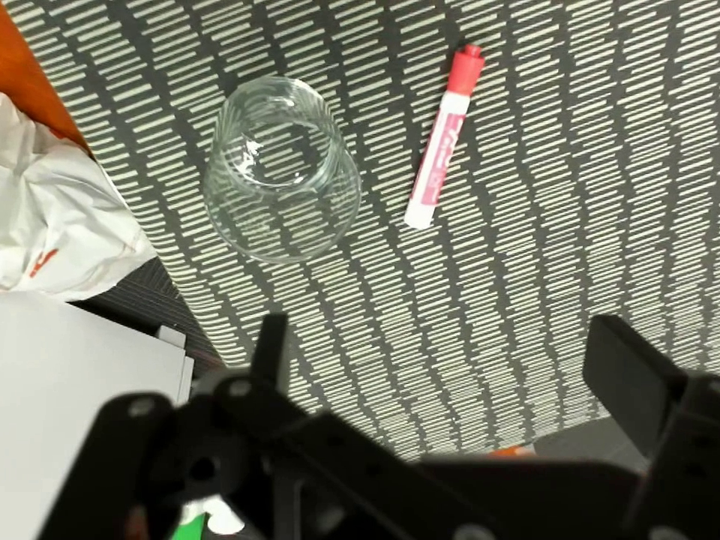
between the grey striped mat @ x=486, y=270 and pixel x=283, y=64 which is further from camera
The grey striped mat @ x=486, y=270
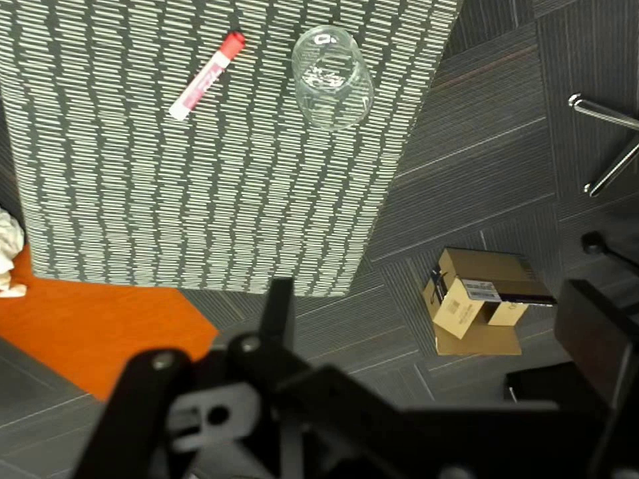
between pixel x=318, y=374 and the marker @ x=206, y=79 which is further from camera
The marker @ x=206, y=79
